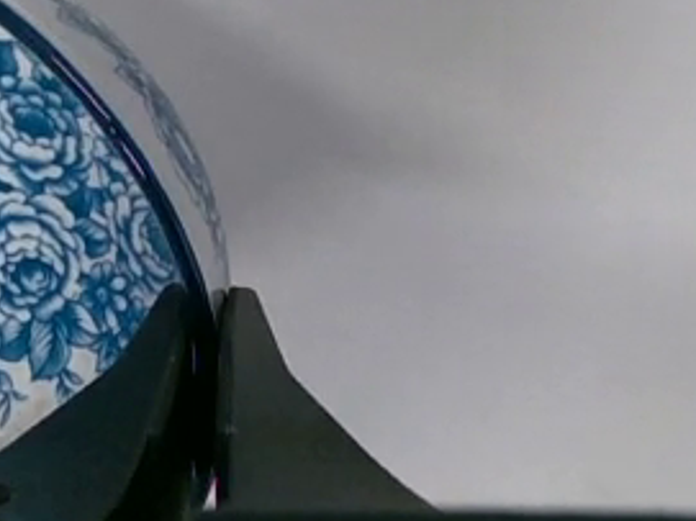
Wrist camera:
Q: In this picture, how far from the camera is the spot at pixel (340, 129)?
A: Approx. 0.24 metres.
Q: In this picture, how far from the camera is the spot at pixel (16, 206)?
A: Approx. 0.17 metres.
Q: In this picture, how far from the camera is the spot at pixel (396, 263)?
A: Approx. 0.26 metres.
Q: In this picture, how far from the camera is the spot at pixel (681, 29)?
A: Approx. 0.24 metres.
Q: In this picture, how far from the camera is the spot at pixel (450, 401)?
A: Approx. 0.28 metres.
